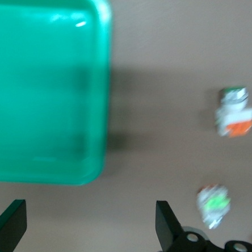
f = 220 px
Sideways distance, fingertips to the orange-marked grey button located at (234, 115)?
right 185 mm
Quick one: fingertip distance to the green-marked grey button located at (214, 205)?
approximately 272 mm
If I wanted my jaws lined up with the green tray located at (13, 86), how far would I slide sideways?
left 118 mm
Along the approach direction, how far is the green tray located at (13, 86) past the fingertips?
approximately 151 mm
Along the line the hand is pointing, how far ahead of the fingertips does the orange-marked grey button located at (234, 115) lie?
approximately 137 mm
